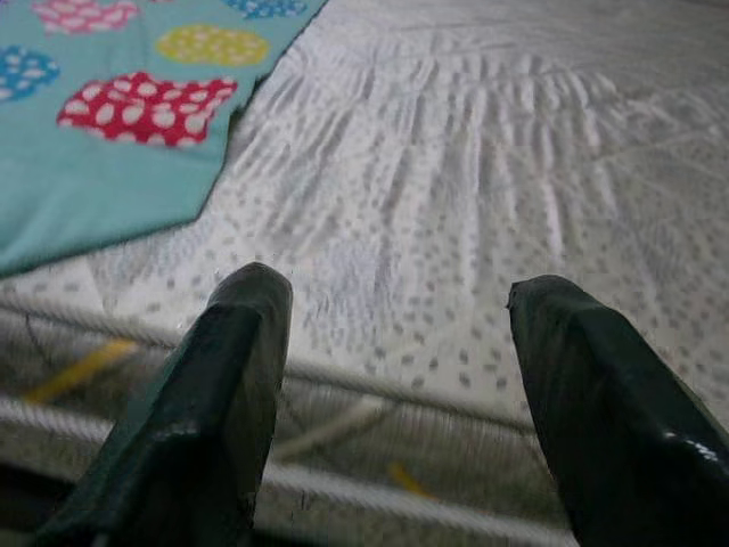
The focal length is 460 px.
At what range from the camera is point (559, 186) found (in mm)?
461

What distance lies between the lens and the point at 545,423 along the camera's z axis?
85mm

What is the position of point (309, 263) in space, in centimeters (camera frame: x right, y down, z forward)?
(-4.0, -0.4, 33.9)

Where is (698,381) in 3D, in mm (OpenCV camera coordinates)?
(224, 75, 311)

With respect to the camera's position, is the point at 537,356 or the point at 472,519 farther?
the point at 472,519

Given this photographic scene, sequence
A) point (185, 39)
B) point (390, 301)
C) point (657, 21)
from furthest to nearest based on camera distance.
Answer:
1. point (657, 21)
2. point (185, 39)
3. point (390, 301)

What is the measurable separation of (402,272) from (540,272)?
11.2cm

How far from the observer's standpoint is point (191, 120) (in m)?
0.422

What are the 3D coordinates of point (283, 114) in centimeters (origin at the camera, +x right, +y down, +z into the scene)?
(-8.6, -16.3, 48.9)

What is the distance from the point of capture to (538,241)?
39.3 cm

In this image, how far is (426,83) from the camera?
59.1 centimetres

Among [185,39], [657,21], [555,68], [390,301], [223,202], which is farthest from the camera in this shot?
[657,21]

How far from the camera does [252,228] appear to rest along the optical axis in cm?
35.9

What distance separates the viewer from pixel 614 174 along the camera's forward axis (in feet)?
1.623

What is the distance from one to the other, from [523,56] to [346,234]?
53.1 centimetres

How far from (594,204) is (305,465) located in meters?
0.354

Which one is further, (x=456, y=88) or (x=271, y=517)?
(x=456, y=88)

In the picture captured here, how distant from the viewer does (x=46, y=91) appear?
1.475 feet

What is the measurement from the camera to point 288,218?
1.226 feet

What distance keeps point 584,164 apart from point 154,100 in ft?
1.502

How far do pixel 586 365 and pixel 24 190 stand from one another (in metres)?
0.397

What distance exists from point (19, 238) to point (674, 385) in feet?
1.189

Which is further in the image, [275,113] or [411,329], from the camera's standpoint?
[275,113]
